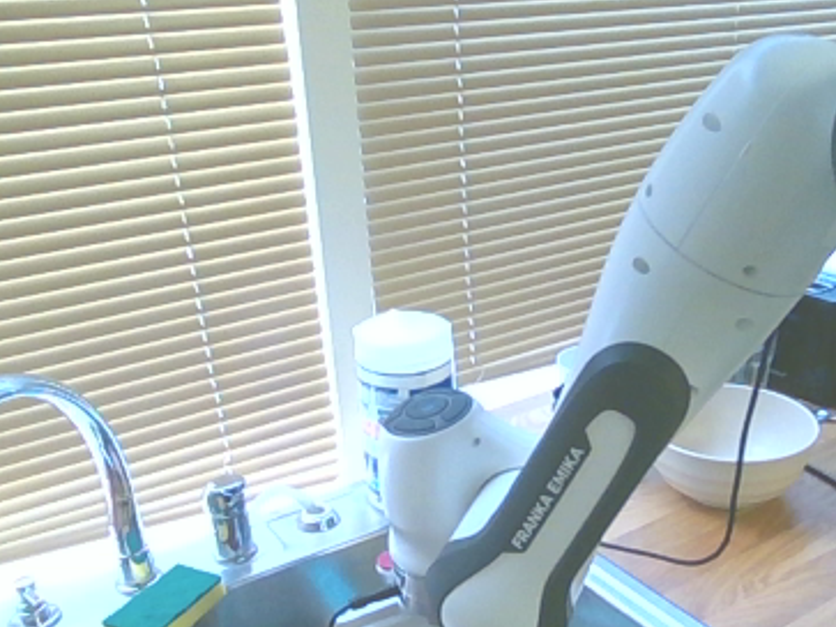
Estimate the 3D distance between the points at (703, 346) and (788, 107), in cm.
13.1
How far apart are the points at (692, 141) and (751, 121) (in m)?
0.034
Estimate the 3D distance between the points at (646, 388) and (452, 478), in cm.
20.8
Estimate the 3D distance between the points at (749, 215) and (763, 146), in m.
0.034
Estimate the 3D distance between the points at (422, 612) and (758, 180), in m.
0.432
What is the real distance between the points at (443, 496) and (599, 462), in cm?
17.7
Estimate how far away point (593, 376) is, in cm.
50.9
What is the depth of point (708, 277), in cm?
48.8
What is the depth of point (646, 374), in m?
0.498
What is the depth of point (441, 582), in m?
0.597
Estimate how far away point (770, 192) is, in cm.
45.3
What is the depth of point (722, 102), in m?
0.461
